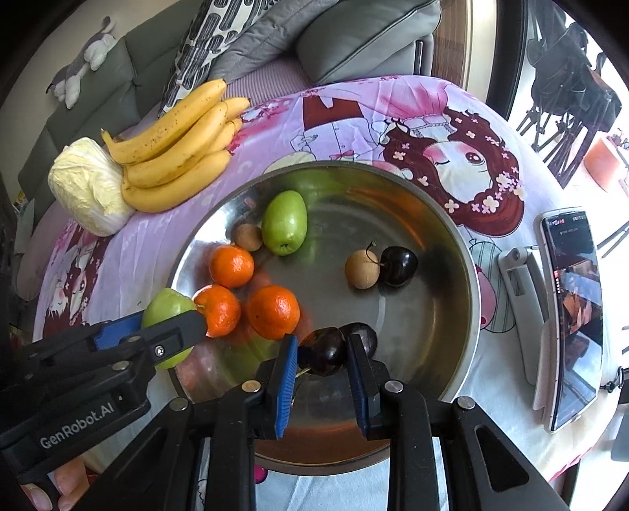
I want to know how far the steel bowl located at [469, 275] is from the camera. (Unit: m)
About 0.129m

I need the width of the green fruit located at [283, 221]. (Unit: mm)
About 36mm

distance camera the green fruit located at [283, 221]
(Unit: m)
About 0.174m

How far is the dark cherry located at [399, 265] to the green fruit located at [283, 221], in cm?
About 8.8cm

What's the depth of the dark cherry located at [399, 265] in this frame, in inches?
About 6.0in

